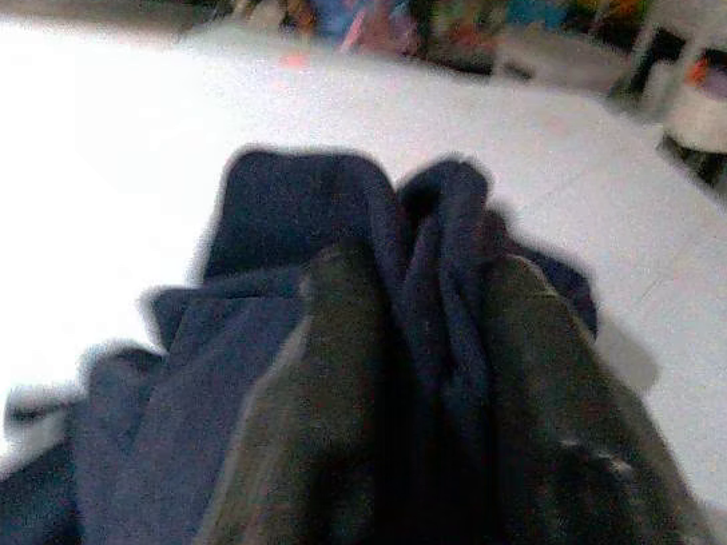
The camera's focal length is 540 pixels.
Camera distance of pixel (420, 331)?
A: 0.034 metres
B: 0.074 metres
B
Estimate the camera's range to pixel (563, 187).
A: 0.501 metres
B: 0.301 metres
A
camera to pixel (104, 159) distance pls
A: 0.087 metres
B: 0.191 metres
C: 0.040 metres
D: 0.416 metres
D
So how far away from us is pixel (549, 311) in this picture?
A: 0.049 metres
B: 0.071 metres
B
